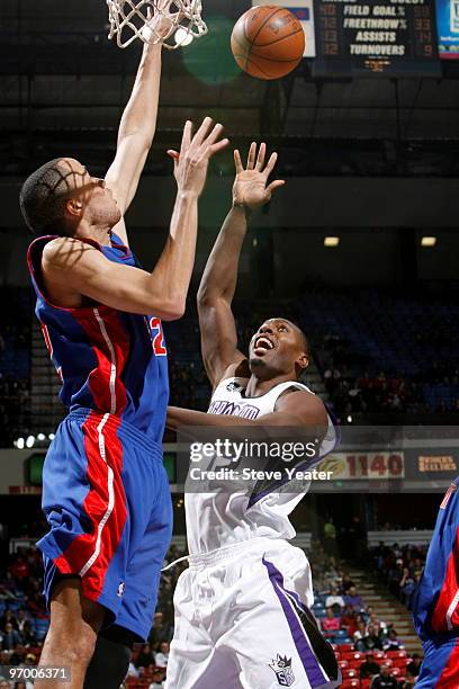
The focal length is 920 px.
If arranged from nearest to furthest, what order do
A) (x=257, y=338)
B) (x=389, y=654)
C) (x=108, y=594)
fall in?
(x=108, y=594)
(x=257, y=338)
(x=389, y=654)

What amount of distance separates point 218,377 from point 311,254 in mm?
15891

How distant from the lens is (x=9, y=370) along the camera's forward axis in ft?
50.1

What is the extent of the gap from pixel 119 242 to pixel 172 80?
1374 cm

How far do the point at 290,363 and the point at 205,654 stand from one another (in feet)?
4.03

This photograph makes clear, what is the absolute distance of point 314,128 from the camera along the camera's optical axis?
17.2 m

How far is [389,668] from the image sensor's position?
32.0 ft

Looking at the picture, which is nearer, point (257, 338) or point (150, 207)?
point (257, 338)

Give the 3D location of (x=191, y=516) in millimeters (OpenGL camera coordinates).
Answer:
(-146, -663, -3576)

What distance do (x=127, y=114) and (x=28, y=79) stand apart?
39.6 feet

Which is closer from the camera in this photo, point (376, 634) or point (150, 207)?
point (376, 634)

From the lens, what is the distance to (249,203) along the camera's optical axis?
408 centimetres

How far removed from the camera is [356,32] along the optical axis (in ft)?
33.0

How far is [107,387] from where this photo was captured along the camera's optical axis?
2482 millimetres

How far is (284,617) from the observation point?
3.21 m

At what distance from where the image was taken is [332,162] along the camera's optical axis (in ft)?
49.0

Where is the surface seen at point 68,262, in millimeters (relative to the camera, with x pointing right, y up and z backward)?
(-430, 217, -2461)

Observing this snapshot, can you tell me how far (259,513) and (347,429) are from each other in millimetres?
9608

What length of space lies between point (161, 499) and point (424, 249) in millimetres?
18263

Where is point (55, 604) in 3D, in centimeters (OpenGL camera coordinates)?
(-42, -62, -222)

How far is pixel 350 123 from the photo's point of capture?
17062 mm

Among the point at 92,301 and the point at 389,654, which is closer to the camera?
the point at 92,301

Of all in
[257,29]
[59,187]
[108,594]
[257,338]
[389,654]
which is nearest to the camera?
[108,594]
